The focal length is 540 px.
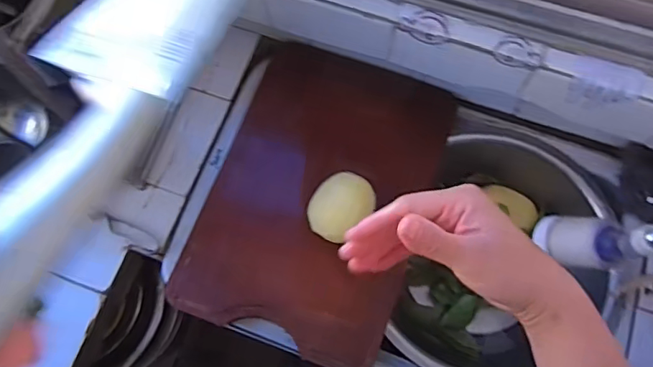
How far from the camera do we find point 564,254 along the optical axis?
1.787ft

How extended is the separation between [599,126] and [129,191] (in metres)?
0.57

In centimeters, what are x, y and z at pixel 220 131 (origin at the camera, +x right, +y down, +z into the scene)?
(-14.6, -7.2, 74.6)

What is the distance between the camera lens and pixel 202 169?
73.0cm

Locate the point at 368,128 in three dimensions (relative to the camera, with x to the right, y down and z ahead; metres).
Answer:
(0.056, -0.072, 0.722)

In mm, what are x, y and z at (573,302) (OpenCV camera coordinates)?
(156, 75, 345)

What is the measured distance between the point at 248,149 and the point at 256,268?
0.510 ft

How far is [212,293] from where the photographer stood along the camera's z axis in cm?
65.2

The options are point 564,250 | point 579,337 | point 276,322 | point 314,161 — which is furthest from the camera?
point 314,161

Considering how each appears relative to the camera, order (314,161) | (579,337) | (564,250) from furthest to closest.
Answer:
(314,161) > (564,250) > (579,337)

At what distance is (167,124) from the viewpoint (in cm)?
72.7

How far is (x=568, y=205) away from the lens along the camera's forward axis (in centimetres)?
73.7

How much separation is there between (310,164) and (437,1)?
0.26 m

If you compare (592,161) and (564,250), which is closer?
(564,250)

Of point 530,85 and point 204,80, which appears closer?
point 530,85

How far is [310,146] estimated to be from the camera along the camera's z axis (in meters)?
0.72

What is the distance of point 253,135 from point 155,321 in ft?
0.96

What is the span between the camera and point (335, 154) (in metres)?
0.71

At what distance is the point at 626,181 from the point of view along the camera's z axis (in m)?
0.71

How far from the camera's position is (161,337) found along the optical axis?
75.7 cm

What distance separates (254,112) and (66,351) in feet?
1.22

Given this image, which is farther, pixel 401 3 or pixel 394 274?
pixel 394 274

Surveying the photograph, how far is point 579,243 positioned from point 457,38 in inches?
9.31
